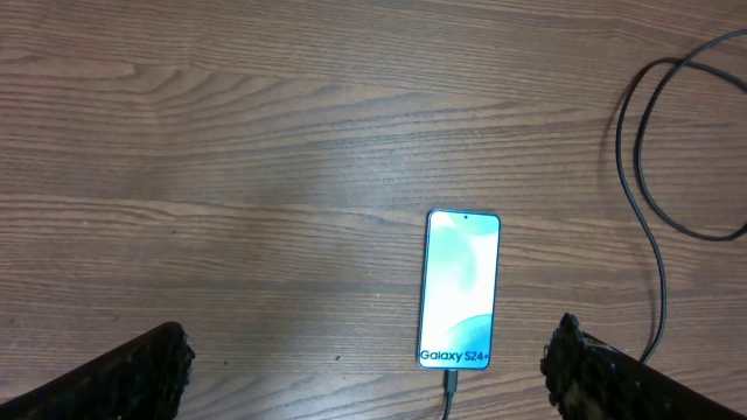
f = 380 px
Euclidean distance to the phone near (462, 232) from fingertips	12 inches
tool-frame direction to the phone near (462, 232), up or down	down
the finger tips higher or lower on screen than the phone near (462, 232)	lower
